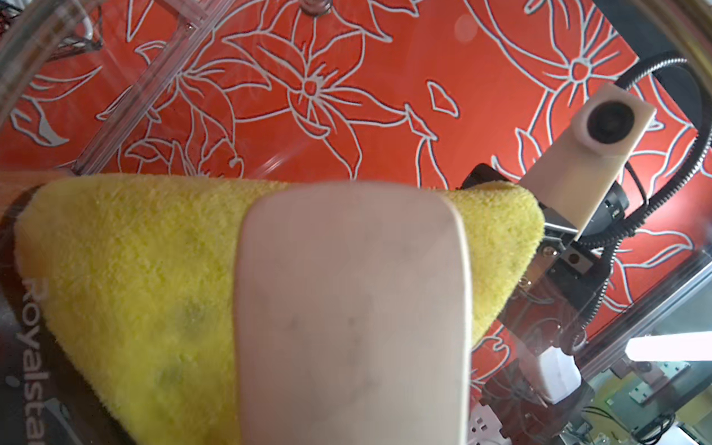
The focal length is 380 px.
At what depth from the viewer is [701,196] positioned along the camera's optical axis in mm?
738

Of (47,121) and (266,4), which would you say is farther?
(266,4)

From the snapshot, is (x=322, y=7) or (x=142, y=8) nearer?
(x=142, y=8)

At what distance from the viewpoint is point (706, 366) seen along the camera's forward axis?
0.631 m

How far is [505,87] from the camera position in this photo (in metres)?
0.749

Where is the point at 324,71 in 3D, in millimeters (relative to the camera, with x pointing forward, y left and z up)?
(777, 63, 283)

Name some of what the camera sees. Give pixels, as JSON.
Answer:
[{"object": "dark strip", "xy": [34, 373]}]

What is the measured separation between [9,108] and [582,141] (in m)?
0.286

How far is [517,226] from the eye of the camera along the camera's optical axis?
0.593ft

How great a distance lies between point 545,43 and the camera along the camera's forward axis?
73.4 centimetres

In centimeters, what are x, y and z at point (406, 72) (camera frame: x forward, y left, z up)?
(76.3, -9.9, 27.5)

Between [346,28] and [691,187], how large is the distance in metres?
0.727

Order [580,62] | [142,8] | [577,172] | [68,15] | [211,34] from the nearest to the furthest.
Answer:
[68,15] < [577,172] < [142,8] < [580,62] < [211,34]

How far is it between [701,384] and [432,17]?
2.473 ft

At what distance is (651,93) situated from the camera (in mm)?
725

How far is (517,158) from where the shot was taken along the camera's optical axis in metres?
0.762

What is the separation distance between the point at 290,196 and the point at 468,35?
0.787 meters

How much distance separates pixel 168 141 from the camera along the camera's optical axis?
82.2cm
